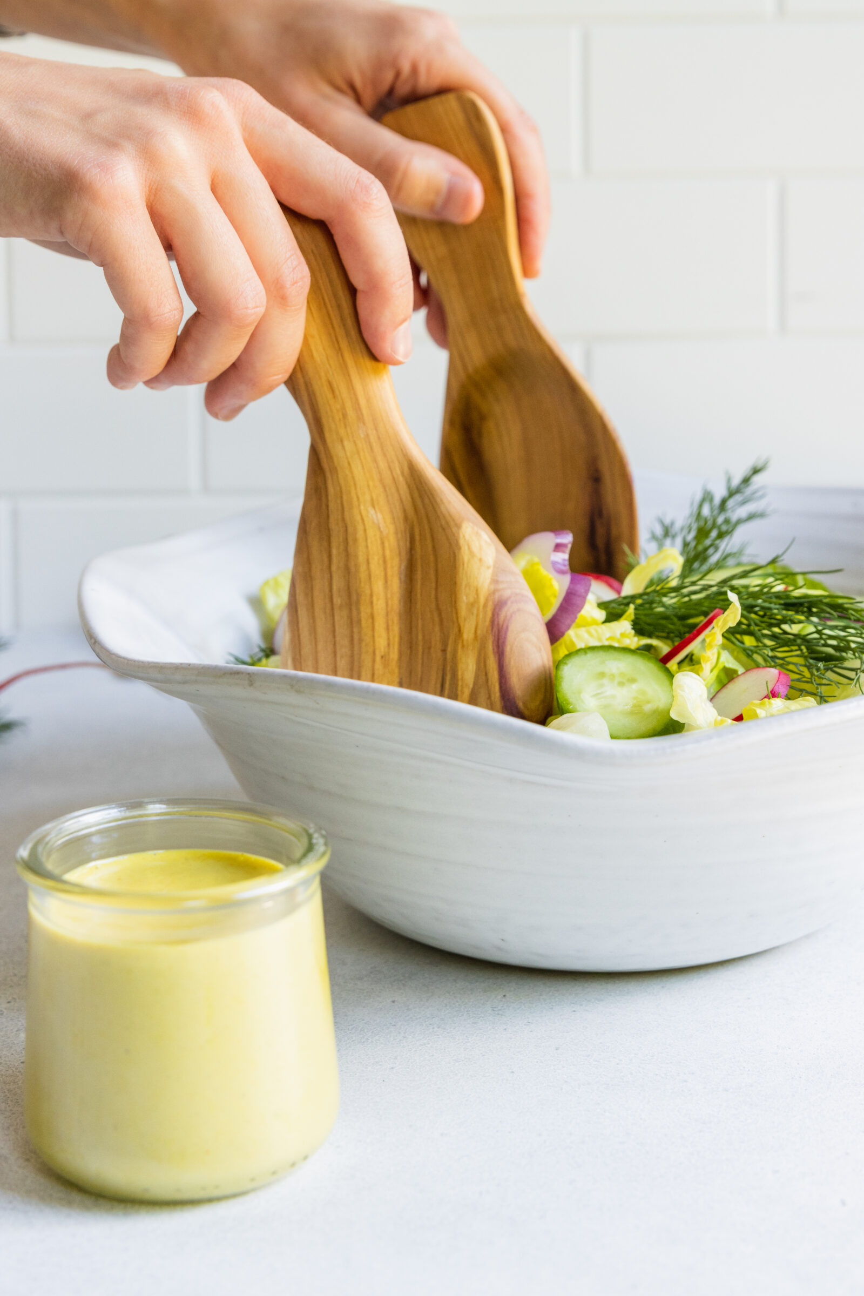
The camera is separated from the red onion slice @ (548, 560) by 61.5 centimeters.
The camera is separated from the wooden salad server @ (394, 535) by 53.5 centimeters.
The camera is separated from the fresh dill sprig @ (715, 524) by 70.2 centimeters.
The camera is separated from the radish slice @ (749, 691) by 54.9 centimeters.
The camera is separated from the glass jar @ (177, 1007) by 41.1 centimeters.
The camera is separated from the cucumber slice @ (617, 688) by 52.1 centimeters.
